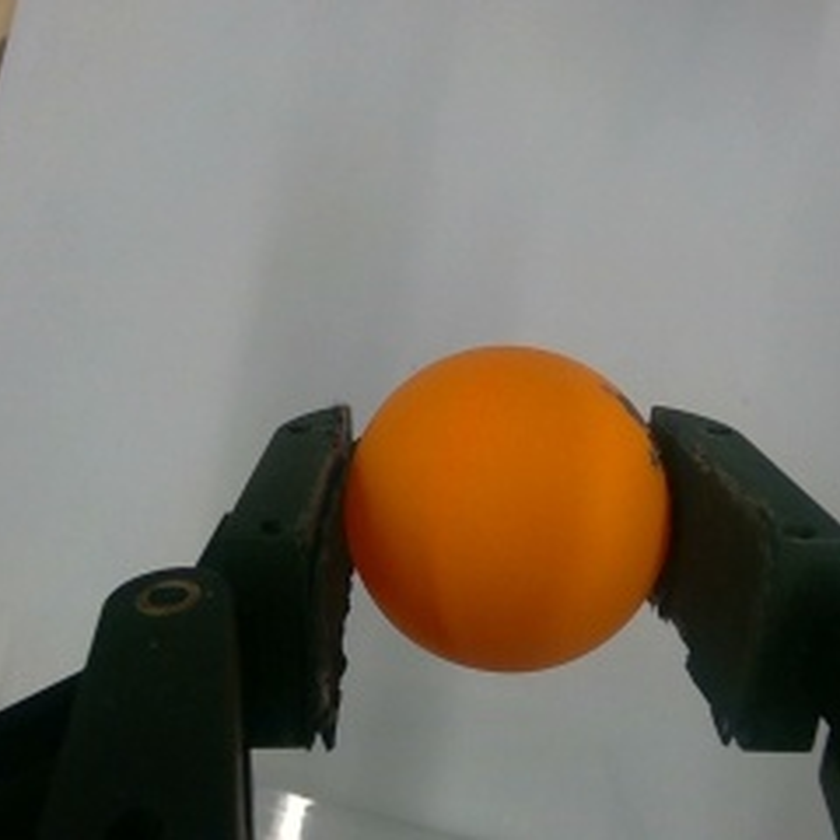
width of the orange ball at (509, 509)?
It's about 35 mm across.
